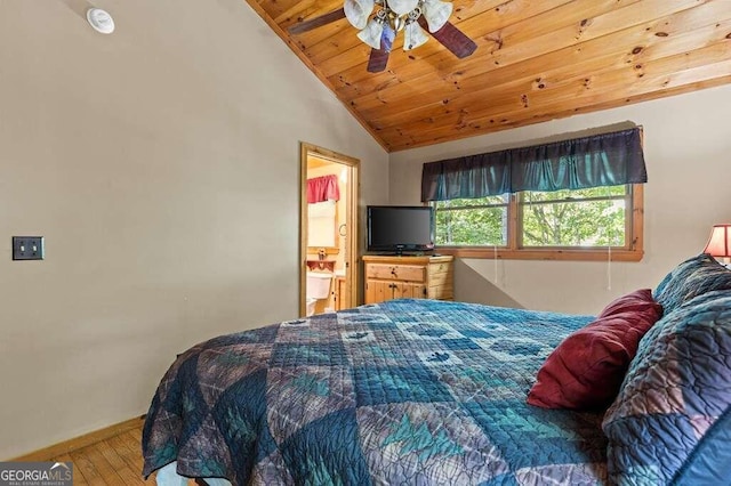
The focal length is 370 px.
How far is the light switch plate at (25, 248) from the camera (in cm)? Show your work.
Edges: (12, 248), (43, 248)
Actual size: about 16.8 cm
Size in pixels = 43 - 12 = 31 px
Depth = focal length * actual size / size in pixels = 370 * 16.8 / 31 = 200.5 cm
